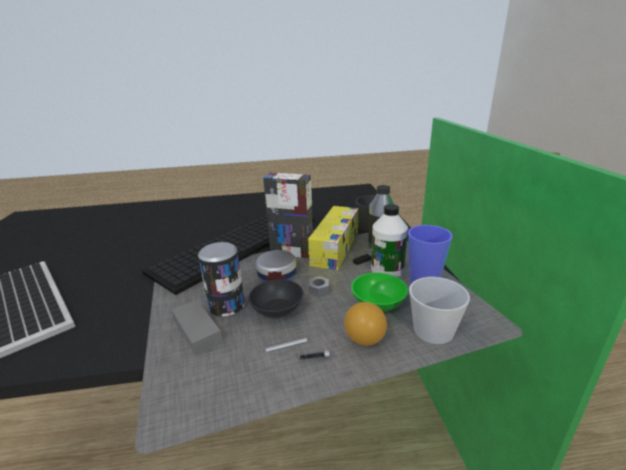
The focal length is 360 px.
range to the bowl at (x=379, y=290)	0.69 m.
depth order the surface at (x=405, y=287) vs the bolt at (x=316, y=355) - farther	The surface at (x=405, y=287).
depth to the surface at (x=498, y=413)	1.00 m.
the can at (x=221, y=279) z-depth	0.60 m.
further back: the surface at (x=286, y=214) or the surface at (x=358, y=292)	The surface at (x=286, y=214).
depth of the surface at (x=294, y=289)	0.68 m.
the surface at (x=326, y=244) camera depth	0.75 m.
